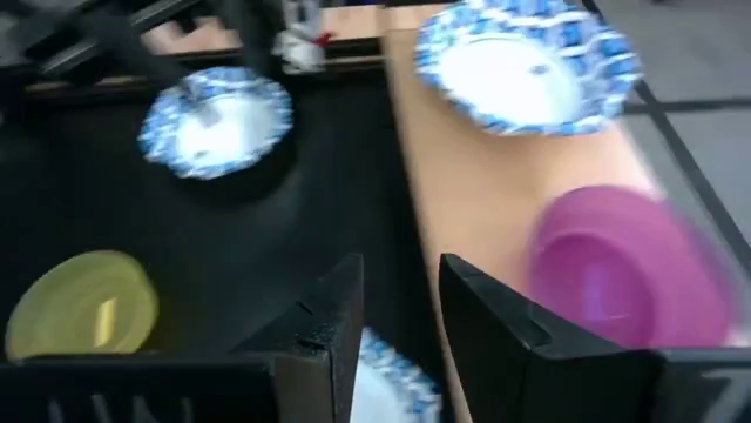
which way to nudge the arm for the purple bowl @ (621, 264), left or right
Right.

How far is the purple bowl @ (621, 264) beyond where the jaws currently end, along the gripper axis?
124mm.

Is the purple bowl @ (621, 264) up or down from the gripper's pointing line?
Down.

